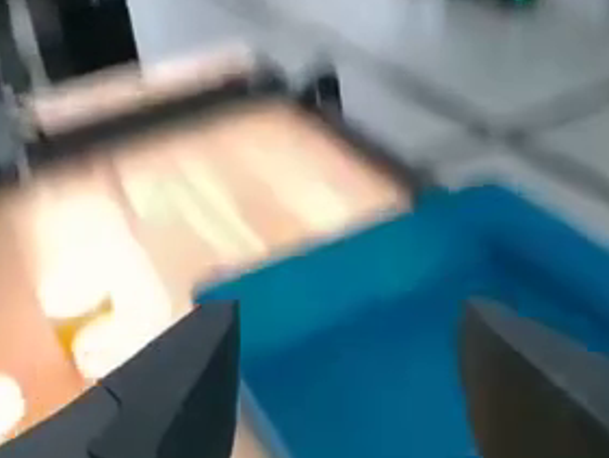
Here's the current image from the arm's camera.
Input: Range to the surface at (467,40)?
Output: 289.8 centimetres
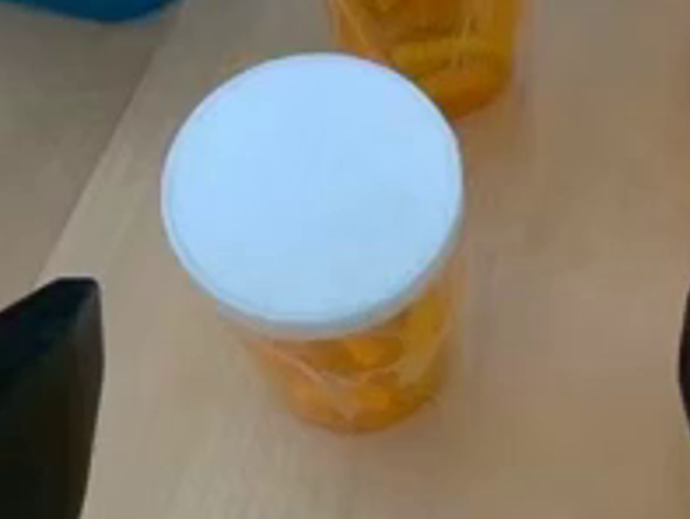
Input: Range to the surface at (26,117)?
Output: 26.2 centimetres
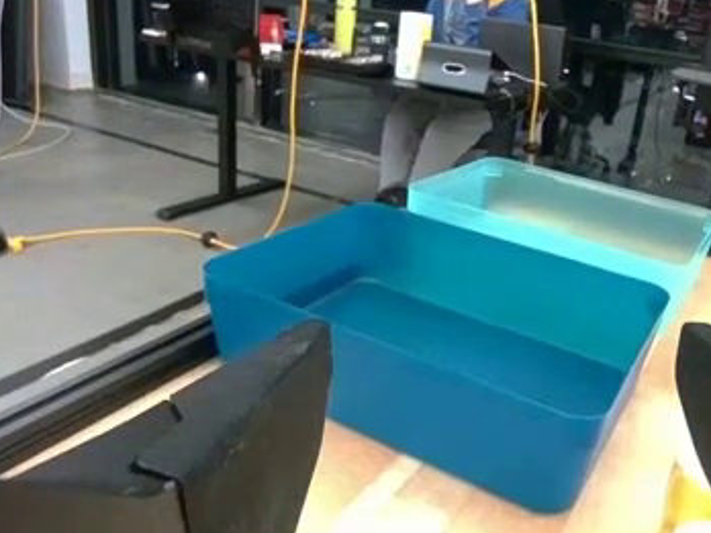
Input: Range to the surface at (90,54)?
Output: 440.4 centimetres
